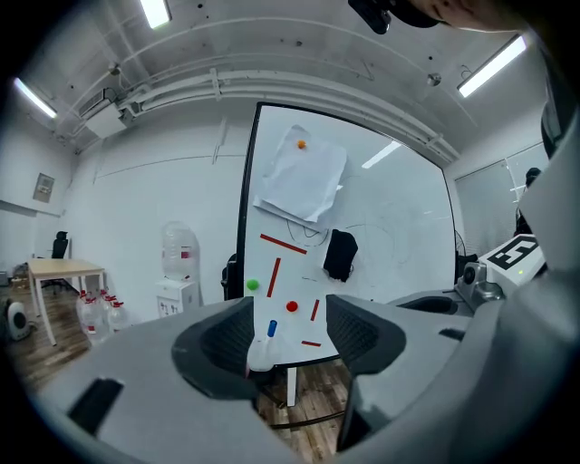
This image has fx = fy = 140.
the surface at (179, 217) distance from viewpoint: 1.185 m
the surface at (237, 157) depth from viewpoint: 1.375 m
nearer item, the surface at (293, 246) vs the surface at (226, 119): the surface at (293, 246)
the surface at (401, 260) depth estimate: 0.423 m
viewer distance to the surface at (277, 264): 0.344 m
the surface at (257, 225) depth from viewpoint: 0.347 m
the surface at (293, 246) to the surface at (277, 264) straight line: 0.062 m
